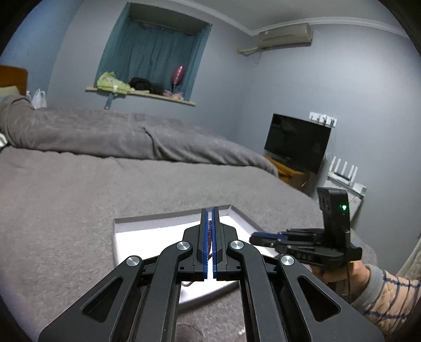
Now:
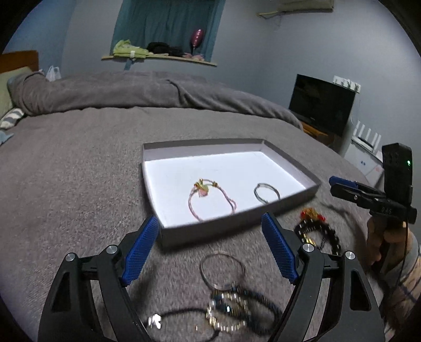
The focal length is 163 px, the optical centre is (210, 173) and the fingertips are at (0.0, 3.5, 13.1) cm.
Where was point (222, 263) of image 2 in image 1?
[185, 331]
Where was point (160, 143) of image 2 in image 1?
[128, 218]
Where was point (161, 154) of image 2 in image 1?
[130, 227]
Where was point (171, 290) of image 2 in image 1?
out of view
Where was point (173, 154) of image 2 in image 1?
[142, 226]
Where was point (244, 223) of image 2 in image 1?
[203, 301]
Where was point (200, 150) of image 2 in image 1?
[166, 222]
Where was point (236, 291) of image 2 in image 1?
out of view
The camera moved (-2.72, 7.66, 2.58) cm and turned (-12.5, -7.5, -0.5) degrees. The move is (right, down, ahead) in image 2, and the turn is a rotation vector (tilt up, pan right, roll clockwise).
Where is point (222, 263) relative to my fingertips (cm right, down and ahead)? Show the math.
Match in image 1: (185, 331)
Lens distortion: too large to triangulate
Depth ≈ 14.8 cm
Right of the camera ≈ 1.2 cm
Down from the camera ≈ 9.2 cm
Offset = (right, down, depth) - fingertips = (1.2, 9.2, 14.8) - (0.0, 3.5, 13.1) = (1.2, 5.7, 1.7) cm
Between the fingers? no
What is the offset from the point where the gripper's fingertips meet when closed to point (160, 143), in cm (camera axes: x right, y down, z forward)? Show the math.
Match in image 1: (128, 218)
Lens distortion: too large to triangulate
Depth ≈ 28.2 cm
Right of the camera ≈ -9.2 cm
Down from the camera ≈ -5.5 cm
Offset = (right, down, depth) - fingertips = (-9.2, -5.5, 28.2) - (0.0, 3.5, 13.1) = (-9.2, -9.0, 15.1) cm
Between the fingers? no
